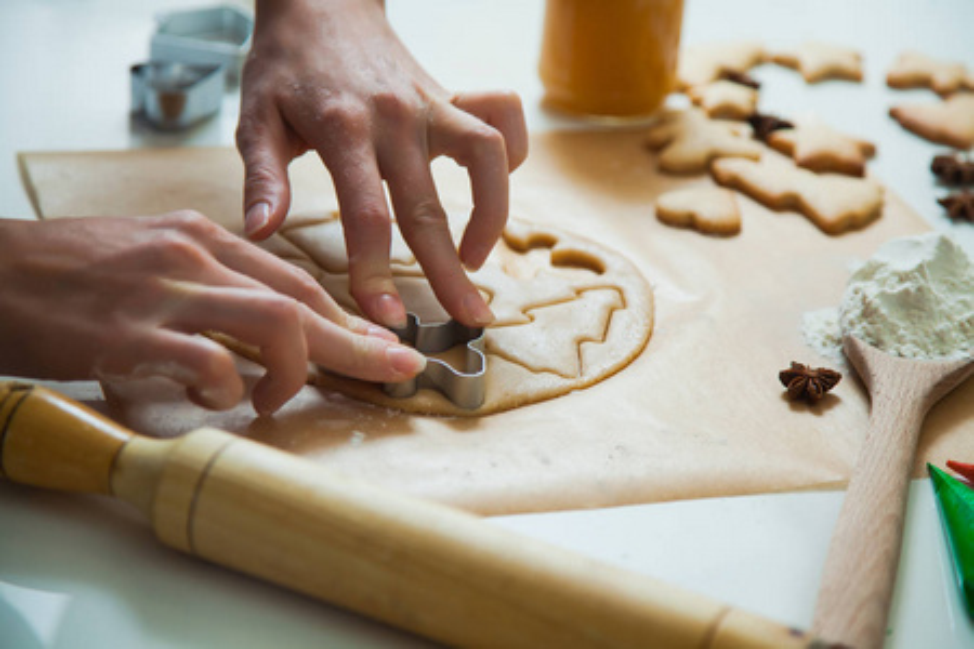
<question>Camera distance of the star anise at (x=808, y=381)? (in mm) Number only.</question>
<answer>770</answer>
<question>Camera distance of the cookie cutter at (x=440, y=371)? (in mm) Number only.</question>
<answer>738</answer>
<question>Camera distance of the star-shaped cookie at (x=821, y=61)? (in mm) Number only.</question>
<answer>1162</answer>
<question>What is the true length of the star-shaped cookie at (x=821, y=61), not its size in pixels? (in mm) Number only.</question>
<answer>69</answer>
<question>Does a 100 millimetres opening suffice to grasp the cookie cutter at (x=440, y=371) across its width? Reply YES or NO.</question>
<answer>YES.</answer>
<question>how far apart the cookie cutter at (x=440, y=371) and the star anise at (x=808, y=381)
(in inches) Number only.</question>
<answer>7.5</answer>
